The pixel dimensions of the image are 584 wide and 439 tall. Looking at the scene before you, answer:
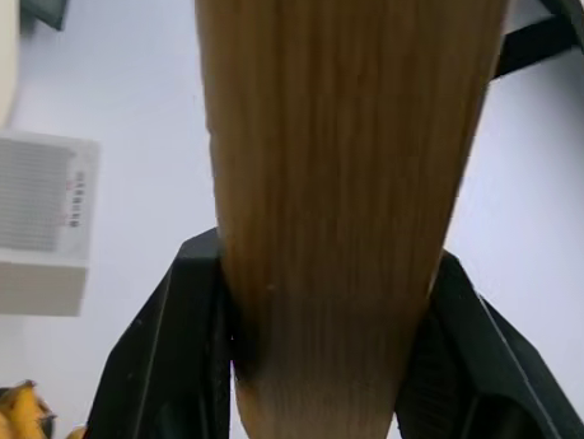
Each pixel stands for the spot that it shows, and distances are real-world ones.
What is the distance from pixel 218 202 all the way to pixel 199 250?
0.02 m

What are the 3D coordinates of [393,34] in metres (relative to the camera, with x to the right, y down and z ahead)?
(0.010, -0.019, 0.051)

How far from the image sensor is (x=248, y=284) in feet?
0.23

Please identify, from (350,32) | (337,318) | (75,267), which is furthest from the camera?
(75,267)

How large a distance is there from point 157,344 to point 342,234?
0.03m

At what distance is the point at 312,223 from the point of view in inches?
2.39

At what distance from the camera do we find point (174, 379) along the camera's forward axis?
58 millimetres

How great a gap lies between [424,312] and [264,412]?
38mm

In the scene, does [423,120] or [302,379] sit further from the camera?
[302,379]

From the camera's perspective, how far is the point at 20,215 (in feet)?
1.56

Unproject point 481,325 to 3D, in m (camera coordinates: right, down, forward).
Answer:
(0.024, 0.014, 0.067)

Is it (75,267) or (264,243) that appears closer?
(264,243)

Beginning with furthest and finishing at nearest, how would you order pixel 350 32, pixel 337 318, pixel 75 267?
1. pixel 75 267
2. pixel 337 318
3. pixel 350 32

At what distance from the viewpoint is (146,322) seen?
6.5cm

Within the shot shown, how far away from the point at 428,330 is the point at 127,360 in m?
0.04

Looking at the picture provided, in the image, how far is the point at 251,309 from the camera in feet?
0.23

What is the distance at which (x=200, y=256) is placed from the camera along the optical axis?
0.245ft

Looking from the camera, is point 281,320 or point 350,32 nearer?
point 350,32

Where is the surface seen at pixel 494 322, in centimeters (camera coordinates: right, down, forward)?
(2.6, 1.3, 6.8)

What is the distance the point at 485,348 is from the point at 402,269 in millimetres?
14

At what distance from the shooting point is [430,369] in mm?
70

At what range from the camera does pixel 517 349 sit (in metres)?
0.07
